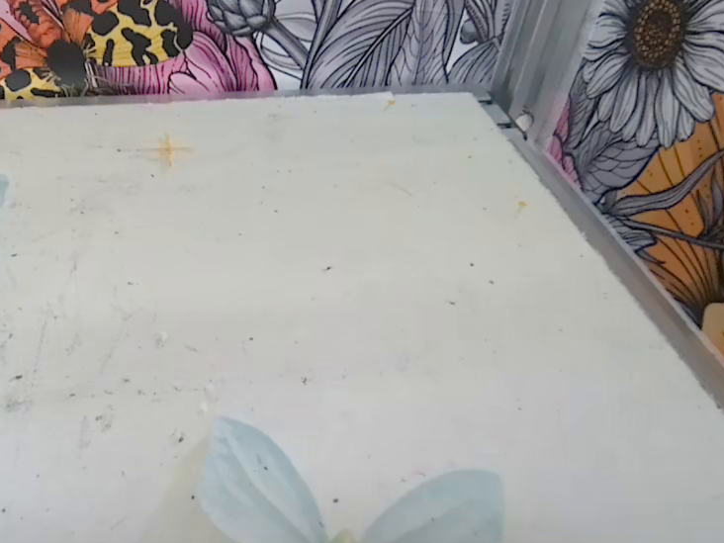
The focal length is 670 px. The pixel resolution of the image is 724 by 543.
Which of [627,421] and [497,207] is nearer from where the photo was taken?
[627,421]

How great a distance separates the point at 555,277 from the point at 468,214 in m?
0.054

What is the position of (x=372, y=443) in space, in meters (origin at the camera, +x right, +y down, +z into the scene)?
(0.002, 0.059, 0.244)

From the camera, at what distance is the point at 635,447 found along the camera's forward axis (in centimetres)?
26.9

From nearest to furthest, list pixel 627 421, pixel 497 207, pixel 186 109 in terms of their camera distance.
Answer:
1. pixel 627 421
2. pixel 497 207
3. pixel 186 109

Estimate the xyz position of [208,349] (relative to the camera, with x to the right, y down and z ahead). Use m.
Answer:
(-0.063, 0.030, 0.260)

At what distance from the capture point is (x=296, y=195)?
1.143 feet

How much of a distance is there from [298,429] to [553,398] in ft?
0.340

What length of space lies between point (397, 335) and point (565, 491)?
0.083 meters

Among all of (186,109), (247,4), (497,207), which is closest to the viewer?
(497,207)

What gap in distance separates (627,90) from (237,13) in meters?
0.242

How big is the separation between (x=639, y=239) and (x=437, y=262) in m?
0.171

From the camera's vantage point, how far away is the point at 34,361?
237 millimetres

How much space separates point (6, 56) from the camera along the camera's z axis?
392 millimetres

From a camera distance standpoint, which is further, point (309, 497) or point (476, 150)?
point (476, 150)

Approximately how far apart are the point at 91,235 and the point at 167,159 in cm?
7.2

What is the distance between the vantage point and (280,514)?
21.5cm

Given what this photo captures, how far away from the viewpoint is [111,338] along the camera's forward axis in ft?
0.834

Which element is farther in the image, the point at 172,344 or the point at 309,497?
the point at 172,344

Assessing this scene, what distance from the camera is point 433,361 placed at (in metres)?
0.280

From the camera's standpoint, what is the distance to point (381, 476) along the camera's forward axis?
234 mm

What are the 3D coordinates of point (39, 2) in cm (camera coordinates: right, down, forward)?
(-19.7, -15.2, 38.0)

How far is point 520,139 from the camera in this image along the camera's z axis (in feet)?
1.390
